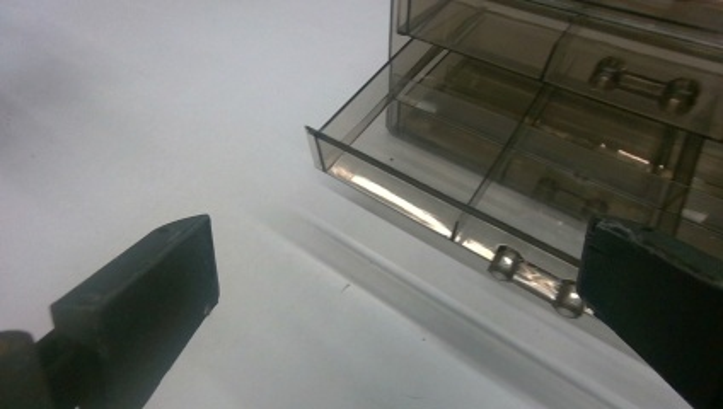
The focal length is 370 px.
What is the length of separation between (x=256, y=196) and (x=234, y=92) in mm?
109

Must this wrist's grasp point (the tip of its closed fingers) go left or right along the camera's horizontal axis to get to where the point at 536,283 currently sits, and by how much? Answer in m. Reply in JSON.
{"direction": "right", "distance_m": 0.055}

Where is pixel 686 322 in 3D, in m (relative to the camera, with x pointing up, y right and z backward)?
(-0.021, 0.057, -0.064)

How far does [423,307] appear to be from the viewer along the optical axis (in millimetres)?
179

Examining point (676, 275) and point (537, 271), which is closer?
point (676, 275)

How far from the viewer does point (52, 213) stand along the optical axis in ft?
0.717

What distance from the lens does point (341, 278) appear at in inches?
7.45

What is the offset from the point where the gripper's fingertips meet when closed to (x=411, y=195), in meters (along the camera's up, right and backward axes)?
(0.010, 0.012, -0.042)

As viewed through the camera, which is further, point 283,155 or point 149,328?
point 283,155

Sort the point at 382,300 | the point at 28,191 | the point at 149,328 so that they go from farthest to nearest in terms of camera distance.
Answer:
the point at 28,191, the point at 382,300, the point at 149,328

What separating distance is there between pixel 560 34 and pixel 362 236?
13.0 cm

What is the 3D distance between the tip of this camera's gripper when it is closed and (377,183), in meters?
0.054

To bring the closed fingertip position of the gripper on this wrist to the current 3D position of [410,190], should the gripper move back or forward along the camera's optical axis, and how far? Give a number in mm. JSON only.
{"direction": "forward", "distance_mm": 40}

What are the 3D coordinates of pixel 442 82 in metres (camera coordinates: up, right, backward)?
(0.066, 0.045, -0.203)

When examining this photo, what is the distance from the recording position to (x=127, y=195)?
226 mm

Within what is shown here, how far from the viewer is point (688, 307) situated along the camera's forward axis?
0.064 m

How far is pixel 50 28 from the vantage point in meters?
0.360

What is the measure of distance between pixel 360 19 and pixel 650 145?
27.7 centimetres

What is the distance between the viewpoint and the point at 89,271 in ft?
0.637

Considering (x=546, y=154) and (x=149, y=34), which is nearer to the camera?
(x=546, y=154)

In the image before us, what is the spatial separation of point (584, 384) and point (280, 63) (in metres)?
0.296

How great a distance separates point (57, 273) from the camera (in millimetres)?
194

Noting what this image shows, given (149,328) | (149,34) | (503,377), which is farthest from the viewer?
(149,34)

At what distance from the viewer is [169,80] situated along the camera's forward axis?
29.9 cm

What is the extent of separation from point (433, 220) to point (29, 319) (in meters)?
0.200

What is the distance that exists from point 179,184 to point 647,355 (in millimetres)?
235

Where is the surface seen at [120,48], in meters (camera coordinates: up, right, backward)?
(0.141, -0.217, -0.332)
